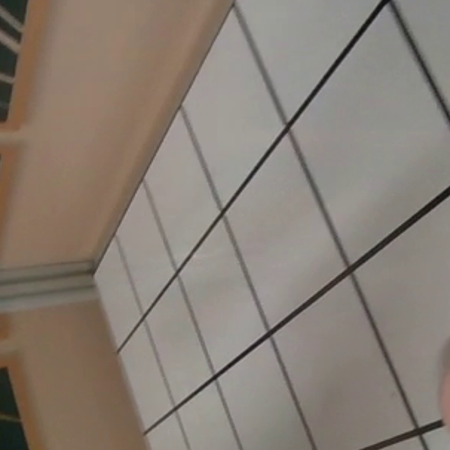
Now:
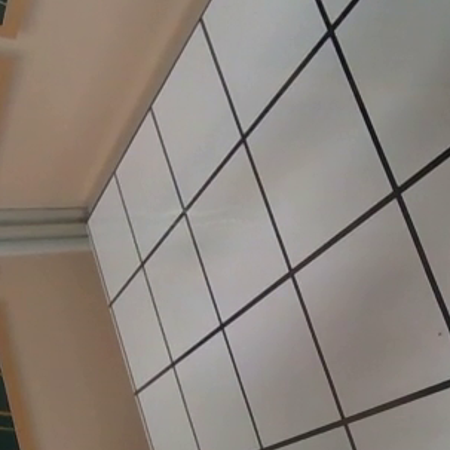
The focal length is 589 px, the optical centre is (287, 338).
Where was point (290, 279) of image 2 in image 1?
[269, 339]
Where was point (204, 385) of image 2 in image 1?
[202, 428]
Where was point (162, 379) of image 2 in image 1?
[167, 422]
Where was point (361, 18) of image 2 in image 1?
[311, 120]
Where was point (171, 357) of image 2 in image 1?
[173, 402]
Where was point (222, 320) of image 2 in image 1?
[214, 371]
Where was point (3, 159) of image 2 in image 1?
[14, 227]
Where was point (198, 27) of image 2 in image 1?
[178, 114]
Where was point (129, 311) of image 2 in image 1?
[135, 358]
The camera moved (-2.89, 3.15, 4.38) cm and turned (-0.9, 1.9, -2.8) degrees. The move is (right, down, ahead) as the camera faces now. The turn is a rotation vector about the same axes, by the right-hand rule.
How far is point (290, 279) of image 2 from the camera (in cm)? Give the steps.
Match in image 1: (269, 339)
Lens distortion: small
Corrected for the turn = (269, 339) rotated by (0.9, -1.9, 2.8) degrees = (250, 328)
Shift in y = 328 - 279 = 49 px
Pixels from centre = 328 - 338 = -10 px
Depth = (focal length × move down - pixels from centre × move ahead) / shift = (589 × 3.15 - (-10) × 4.38) / 49 = (1855.35 - (-43.8)) / 49 = 1899.15 / 49 = 38.8 cm
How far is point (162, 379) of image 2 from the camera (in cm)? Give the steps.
Match in image 1: (167, 422)
Lens distortion: small
Corrected for the turn = (167, 422) rotated by (0.9, -1.9, 2.8) degrees = (143, 407)
Shift in y = 407 - 379 = 28 px
Pixels from centre = 407 - 338 = 69 px
Depth = (focal length × move down - pixels from centre × move ahead) / shift = (589 × 3.15 - 69 × 4.38) / 28 = (1855.35 - 302.22) / 28 = 1553.13 / 28 = 55.5 cm
